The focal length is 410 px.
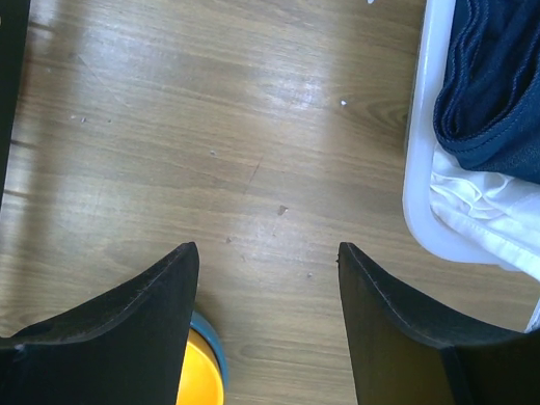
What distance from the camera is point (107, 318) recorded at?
0.08m

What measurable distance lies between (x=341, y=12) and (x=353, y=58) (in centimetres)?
3.2

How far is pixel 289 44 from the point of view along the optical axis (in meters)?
0.28

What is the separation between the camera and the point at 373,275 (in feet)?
0.35

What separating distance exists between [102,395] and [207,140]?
0.24 metres

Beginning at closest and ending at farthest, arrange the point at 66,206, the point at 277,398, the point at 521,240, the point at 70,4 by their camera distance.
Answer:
the point at 521,240
the point at 70,4
the point at 66,206
the point at 277,398

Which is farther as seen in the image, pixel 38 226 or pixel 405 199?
pixel 38 226

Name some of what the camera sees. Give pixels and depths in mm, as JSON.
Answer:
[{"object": "orange bowl", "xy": [195, 404], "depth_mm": 300}, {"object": "blue bowl", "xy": [215, 347], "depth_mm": 289}]

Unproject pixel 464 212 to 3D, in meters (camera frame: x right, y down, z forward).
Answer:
(0.105, 0.005, 0.215)

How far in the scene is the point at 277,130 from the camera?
29.6 cm

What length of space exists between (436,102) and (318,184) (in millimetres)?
137

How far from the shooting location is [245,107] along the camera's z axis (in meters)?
0.29

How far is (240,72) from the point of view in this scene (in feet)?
0.93

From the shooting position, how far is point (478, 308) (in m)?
0.35

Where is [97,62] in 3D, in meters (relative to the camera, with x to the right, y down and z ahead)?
(-0.116, -0.094, 0.275)

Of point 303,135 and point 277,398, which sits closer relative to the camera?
point 303,135

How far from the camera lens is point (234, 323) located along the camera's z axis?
1.102 ft

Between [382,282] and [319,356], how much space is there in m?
0.27
